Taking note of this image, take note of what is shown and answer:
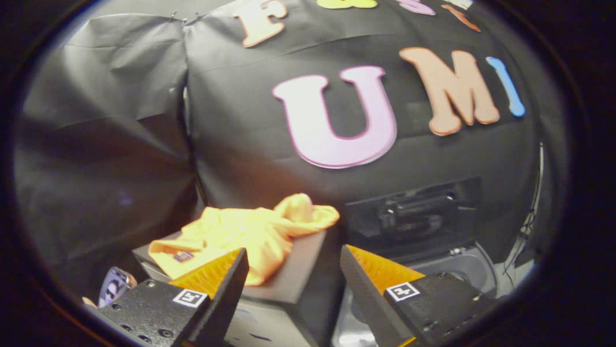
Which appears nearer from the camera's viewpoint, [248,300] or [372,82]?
[248,300]

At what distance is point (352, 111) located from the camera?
1.476ft

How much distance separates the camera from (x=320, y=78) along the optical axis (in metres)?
0.461

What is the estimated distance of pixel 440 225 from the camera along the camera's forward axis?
36.5cm

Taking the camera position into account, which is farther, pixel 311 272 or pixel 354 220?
pixel 354 220

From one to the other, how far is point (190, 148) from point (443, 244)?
0.829 meters

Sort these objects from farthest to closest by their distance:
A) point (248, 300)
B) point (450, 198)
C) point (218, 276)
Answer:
point (450, 198) > point (248, 300) > point (218, 276)

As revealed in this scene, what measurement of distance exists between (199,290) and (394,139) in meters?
0.487

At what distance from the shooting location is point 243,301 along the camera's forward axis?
6.07 inches

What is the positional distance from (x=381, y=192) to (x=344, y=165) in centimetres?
12.1

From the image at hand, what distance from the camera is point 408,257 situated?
1.308 feet

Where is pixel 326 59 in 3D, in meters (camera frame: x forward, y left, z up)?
(0.452, -0.058, 0.374)

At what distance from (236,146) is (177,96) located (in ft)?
0.971

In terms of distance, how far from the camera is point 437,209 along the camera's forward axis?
1.180 feet

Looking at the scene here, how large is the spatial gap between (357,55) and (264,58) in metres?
0.287

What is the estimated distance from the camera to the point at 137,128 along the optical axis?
1.110 ft

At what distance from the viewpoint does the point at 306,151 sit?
472mm

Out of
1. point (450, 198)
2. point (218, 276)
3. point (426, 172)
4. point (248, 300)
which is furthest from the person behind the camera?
point (426, 172)

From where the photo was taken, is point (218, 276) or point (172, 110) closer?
point (218, 276)

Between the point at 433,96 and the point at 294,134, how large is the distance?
400mm

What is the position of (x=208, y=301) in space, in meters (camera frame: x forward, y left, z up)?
(0.060, 0.045, -0.070)

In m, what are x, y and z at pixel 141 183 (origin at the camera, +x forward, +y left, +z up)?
(0.357, 0.439, -0.032)

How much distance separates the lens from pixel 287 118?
0.480 m
